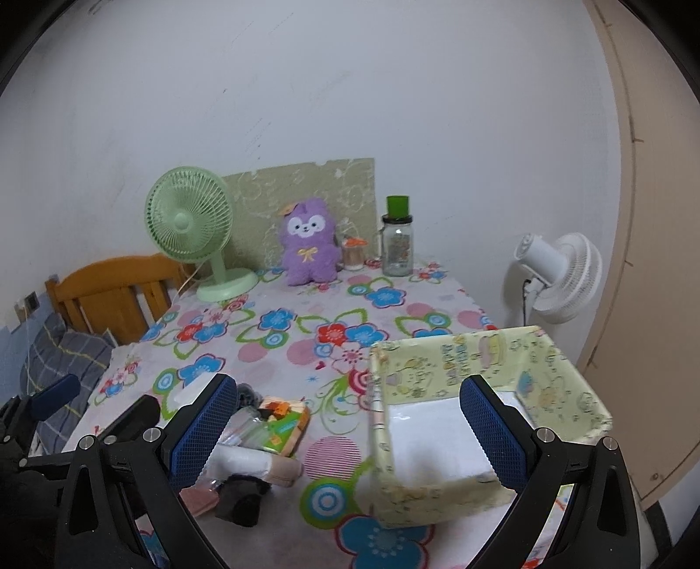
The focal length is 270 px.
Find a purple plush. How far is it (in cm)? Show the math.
Location: (309, 258)
Endpoints: (281, 243), (333, 238)
Apparent size = sqrt((333 - 281)**2 + (243 - 238)**2) = 52 px
Actual size ~ 12.6 cm
Distance = focal length * actual size / apparent size = 270 * 12.6 / 52 = 65.4 cm
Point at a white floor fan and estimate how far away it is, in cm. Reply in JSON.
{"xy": [565, 271], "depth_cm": 56.8}
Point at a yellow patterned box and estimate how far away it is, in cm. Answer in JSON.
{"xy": [416, 374], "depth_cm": 26.2}
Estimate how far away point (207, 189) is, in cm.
44.6
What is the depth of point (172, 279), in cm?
73.7
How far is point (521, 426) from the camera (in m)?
0.07
